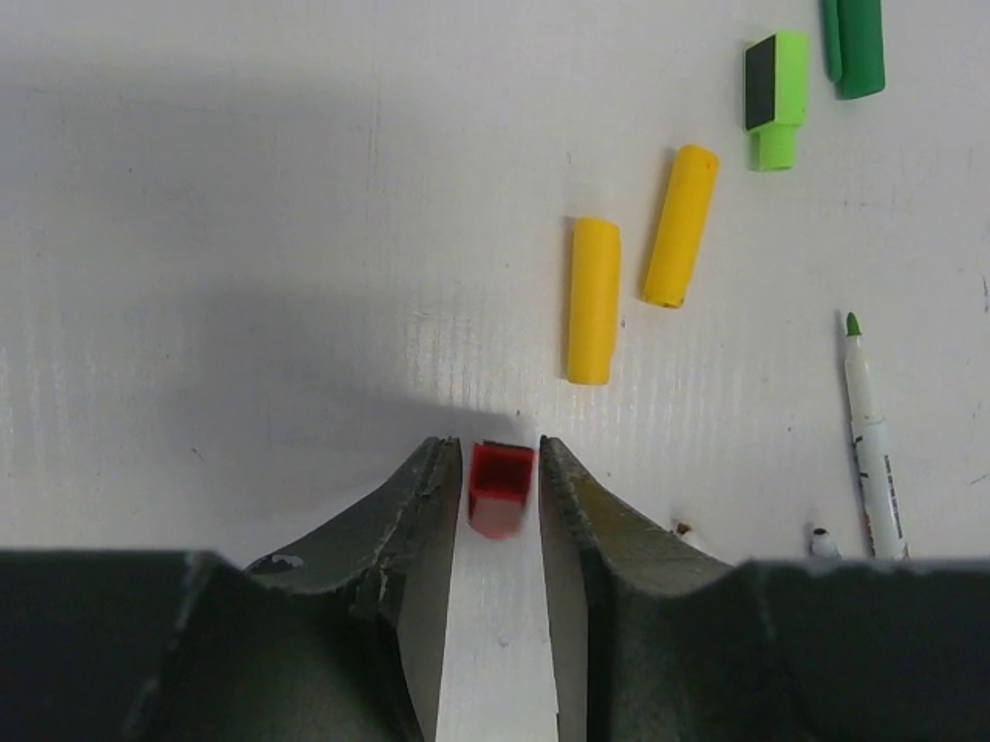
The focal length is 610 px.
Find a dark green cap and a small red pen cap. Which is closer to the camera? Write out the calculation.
Dark green cap: at (851, 47), depth ~ 17.3 cm
Small red pen cap: at (503, 487), depth ~ 13.8 cm
Compare the depths: 13.8 < 17.3
Closer to the camera: small red pen cap
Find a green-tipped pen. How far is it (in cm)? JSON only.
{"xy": [867, 441], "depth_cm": 19.4}
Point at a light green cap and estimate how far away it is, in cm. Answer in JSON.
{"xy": [777, 96], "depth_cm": 16.2}
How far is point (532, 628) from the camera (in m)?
0.167
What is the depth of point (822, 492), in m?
0.197
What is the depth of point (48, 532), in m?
0.126
